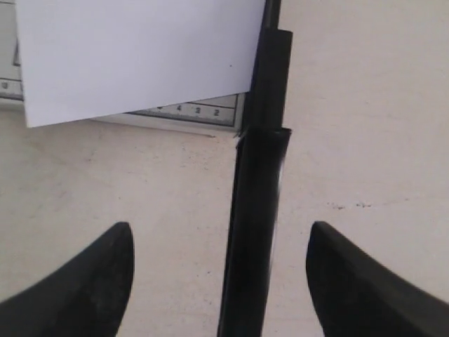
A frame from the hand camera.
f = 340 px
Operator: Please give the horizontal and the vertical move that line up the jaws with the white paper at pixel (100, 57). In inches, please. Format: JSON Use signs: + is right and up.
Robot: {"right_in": -2.5, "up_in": 2.2}
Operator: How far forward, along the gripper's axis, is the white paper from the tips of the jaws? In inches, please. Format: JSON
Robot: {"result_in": 3.6}
